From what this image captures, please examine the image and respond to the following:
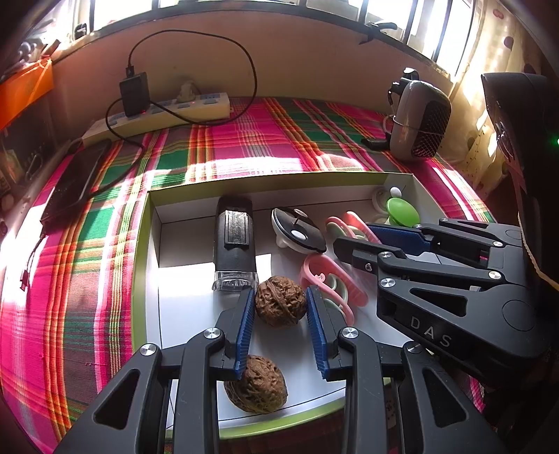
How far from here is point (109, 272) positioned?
0.124m

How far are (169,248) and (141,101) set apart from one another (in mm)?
272

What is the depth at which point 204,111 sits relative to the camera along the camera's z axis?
264 mm

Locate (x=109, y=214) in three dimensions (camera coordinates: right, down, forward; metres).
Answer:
(-0.158, -0.021, 0.154)

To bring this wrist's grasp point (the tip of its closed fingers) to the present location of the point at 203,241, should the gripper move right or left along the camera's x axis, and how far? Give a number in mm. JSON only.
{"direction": "left", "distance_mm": 54}

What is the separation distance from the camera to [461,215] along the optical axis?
22.6 centimetres

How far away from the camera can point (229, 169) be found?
201 millimetres

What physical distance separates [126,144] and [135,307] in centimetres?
26.8

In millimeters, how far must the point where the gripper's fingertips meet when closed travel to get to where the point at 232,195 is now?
77

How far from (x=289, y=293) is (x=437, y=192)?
0.909ft

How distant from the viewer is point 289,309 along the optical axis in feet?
0.350

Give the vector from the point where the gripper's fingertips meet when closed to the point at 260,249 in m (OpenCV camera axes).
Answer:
(-0.013, -0.026, 0.020)

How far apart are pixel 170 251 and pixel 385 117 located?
0.528 meters

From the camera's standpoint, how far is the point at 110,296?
11.4 cm

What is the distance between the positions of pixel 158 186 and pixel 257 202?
0.102m

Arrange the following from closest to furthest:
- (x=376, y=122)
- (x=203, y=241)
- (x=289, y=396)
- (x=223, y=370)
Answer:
(x=223, y=370), (x=289, y=396), (x=203, y=241), (x=376, y=122)

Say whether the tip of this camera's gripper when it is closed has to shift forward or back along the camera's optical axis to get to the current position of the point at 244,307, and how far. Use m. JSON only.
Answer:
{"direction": "back", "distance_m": 0.033}

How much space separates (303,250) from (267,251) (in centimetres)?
2.9

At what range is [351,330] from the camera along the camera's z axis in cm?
7.8

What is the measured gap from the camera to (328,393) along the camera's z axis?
3.85 inches

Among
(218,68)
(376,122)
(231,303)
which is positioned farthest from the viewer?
(376,122)

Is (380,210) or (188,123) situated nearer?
(380,210)

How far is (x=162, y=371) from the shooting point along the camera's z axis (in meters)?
0.060

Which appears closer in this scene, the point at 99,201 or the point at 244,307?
the point at 244,307

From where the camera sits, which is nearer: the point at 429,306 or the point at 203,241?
the point at 429,306

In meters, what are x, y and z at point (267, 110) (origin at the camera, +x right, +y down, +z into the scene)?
(-0.020, -0.217, 0.324)

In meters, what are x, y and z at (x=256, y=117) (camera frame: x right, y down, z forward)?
(-0.035, -0.189, 0.302)
